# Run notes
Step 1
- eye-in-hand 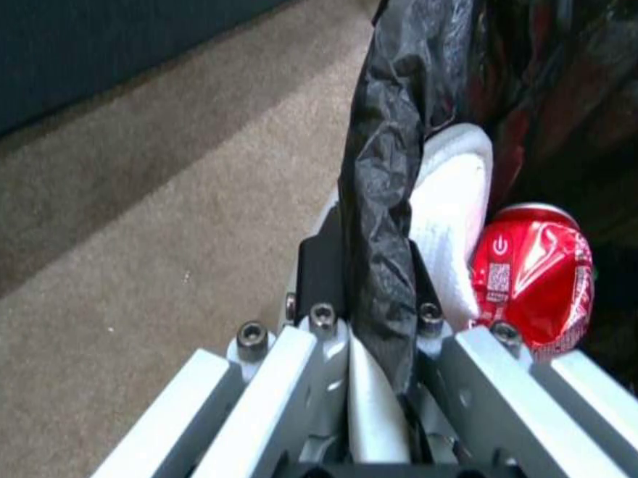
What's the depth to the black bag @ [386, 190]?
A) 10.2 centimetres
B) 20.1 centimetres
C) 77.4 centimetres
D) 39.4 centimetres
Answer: A
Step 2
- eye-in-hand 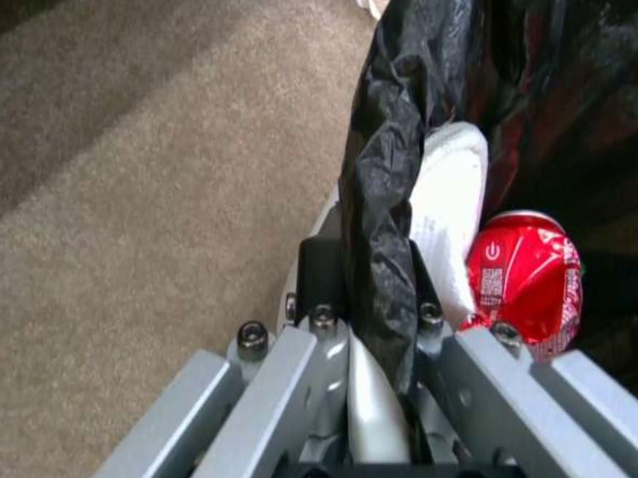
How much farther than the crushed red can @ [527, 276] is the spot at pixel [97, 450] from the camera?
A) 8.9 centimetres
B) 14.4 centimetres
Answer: A
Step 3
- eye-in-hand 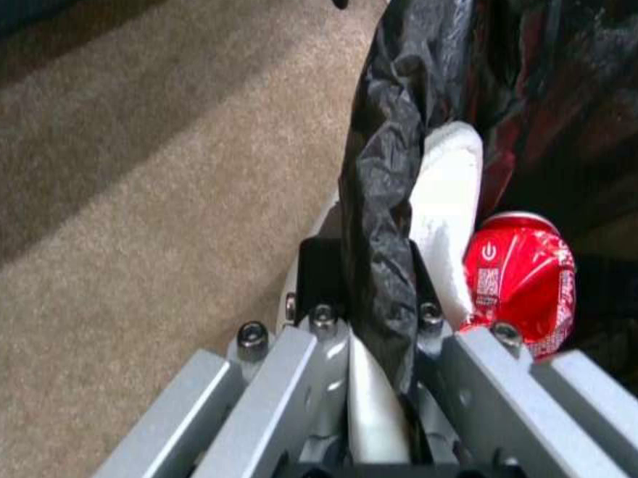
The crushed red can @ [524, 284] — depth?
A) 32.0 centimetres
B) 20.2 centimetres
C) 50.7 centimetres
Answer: B
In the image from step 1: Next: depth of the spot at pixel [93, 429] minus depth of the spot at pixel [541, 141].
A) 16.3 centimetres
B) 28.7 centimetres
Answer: A
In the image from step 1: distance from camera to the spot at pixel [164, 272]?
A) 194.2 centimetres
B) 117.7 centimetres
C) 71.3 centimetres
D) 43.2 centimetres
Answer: D
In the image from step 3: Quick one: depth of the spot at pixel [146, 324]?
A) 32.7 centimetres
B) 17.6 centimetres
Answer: A
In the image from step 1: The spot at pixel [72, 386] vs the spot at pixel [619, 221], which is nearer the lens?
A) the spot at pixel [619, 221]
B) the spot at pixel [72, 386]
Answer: A
